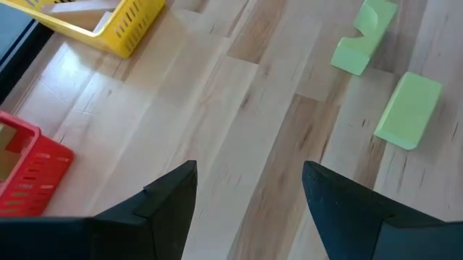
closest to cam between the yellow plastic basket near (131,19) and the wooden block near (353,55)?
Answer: wooden block
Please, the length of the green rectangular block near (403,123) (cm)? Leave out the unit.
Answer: 6.2
